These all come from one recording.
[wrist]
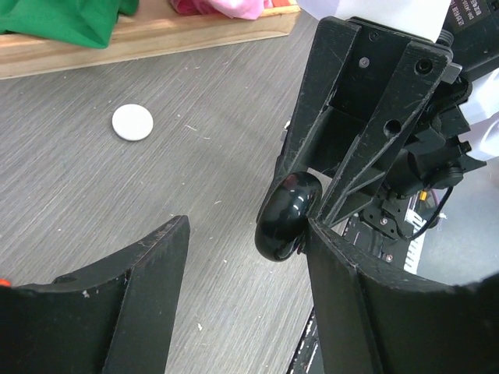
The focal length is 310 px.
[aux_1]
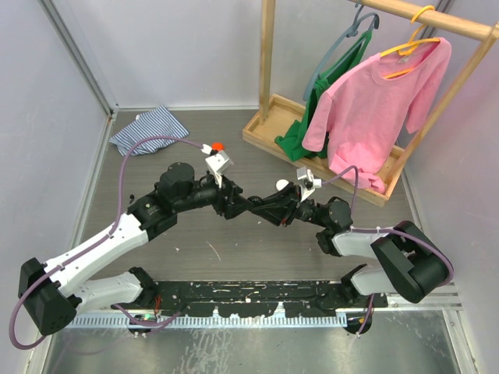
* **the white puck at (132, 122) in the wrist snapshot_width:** 5.0 centimeters
